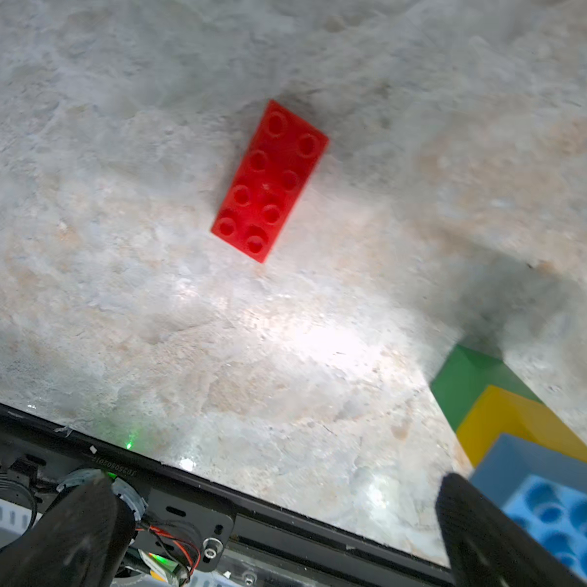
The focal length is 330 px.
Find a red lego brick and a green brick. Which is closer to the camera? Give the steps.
Red lego brick: at (288, 145), depth ≈ 14.9 cm
Green brick: at (471, 370), depth ≈ 17.5 cm
Comparison: 14.9 < 17.5
Answer: red lego brick
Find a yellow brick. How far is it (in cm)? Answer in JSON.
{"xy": [503, 412], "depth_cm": 14.5}
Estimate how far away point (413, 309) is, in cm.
19.0
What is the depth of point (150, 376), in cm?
22.2
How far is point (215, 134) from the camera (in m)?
0.169
